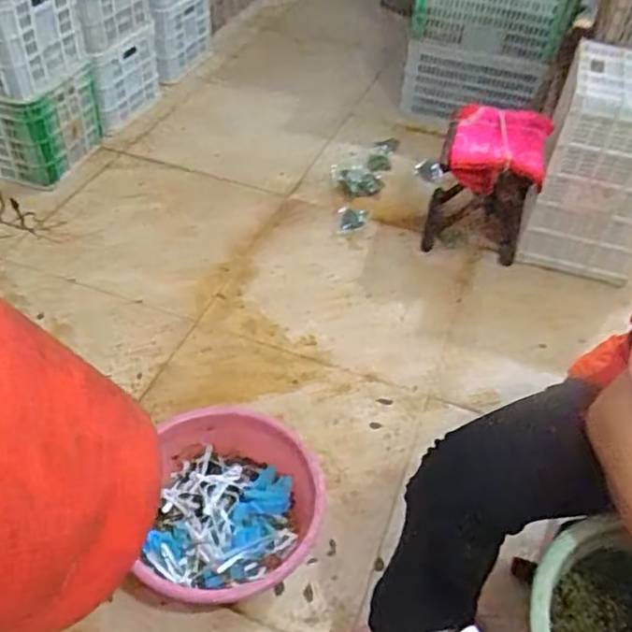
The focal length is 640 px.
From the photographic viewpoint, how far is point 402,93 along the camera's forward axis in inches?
100.60

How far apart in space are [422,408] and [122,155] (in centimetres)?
128.4

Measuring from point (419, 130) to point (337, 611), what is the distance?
1.79 meters

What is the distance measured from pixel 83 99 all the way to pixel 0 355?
62.87 inches

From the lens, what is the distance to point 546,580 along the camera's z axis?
2.878 ft

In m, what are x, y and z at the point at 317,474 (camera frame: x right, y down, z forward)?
(0.003, 0.286, 1.162)

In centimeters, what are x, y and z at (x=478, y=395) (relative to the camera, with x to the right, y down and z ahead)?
(37.1, 18.1, 147.1)

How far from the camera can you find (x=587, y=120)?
60.57 inches

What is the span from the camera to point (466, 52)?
236.0cm

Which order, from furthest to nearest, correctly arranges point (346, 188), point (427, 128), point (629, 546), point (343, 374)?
1. point (427, 128)
2. point (346, 188)
3. point (343, 374)
4. point (629, 546)

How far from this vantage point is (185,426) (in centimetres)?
124.1

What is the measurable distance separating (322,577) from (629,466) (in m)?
0.59

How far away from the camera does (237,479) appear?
4.066 feet

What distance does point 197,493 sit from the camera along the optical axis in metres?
1.22

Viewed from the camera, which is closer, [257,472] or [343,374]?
[257,472]

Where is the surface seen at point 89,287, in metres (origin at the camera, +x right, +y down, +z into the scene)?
(-0.572, -0.072, 1.623)

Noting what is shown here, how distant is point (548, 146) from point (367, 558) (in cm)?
116.5

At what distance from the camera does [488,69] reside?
7.687ft

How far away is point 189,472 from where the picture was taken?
1245mm

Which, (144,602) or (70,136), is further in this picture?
(70,136)

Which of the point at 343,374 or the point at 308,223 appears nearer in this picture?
the point at 343,374

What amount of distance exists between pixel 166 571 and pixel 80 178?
127.6cm

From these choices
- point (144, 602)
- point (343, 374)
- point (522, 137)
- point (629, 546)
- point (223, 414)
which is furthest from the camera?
point (522, 137)
